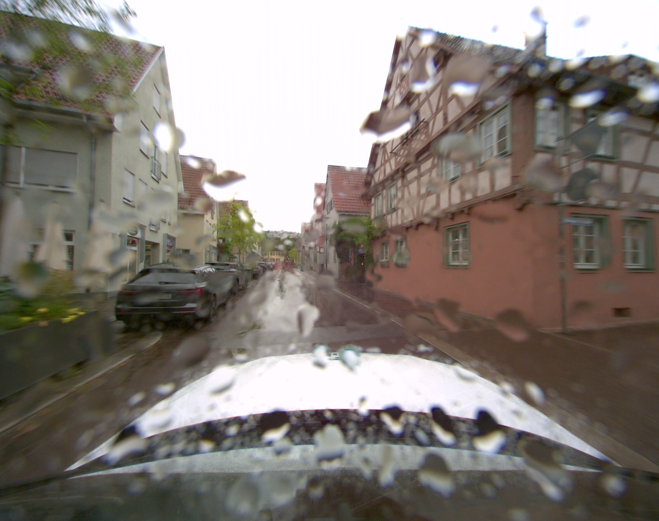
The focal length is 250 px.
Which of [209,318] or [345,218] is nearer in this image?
[209,318]

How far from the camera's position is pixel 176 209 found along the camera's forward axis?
17.0 meters

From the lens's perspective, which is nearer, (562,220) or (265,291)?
(562,220)

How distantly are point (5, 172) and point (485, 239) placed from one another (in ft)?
28.8

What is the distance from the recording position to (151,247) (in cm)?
1404

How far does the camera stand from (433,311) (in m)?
7.04

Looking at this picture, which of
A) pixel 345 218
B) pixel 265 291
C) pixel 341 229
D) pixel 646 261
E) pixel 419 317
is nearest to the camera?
pixel 646 261

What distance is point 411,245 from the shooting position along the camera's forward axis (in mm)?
9942

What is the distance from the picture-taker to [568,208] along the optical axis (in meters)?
5.53

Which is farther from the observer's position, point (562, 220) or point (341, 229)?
point (341, 229)

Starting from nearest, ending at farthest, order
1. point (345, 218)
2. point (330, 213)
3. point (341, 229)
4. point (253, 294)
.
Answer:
point (253, 294)
point (341, 229)
point (345, 218)
point (330, 213)

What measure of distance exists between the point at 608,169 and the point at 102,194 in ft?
51.1

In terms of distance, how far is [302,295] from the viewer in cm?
1113

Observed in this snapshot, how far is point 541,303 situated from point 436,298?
10.6 feet

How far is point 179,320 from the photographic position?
531 cm

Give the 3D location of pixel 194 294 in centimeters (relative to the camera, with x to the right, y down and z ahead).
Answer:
(-311, 78, 549)

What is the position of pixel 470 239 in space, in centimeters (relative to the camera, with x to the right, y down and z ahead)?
(383, -55, 695)

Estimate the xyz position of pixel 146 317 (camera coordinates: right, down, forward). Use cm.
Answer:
(-386, 119, 507)

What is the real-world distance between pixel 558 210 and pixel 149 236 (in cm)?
1612

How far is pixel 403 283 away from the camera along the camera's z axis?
416 inches

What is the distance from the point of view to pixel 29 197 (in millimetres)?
8567

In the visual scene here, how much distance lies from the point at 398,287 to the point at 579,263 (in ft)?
19.9

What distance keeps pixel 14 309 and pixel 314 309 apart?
5.83 m
